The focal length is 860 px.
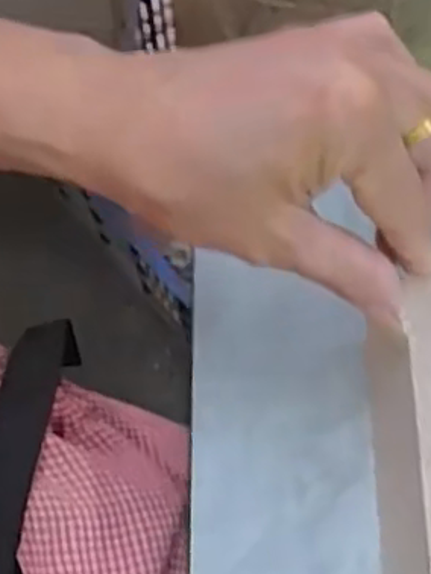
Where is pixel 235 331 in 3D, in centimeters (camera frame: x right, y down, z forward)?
(0.9, 2.0, 38.9)

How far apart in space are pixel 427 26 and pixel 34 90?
187 millimetres

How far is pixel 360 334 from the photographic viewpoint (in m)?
0.388

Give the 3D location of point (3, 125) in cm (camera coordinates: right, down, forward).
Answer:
(-6.5, -5.0, 26.3)

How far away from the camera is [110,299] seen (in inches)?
44.34

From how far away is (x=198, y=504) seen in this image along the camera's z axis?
36.3cm

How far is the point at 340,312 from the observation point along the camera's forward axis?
1.278 ft

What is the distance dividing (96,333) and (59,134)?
0.841 metres

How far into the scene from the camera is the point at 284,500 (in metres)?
0.363

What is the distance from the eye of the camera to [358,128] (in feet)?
0.812

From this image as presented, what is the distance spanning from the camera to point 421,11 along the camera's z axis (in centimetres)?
35.5

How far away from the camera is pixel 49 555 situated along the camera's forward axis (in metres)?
0.359

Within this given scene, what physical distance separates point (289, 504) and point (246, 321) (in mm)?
82

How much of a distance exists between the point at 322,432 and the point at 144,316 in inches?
29.20

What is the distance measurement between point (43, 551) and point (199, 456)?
0.075 m

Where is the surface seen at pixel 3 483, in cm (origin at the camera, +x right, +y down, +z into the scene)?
(-8.5, 7.9, 34.9)

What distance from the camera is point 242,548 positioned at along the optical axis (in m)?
0.356

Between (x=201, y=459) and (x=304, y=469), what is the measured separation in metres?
0.044
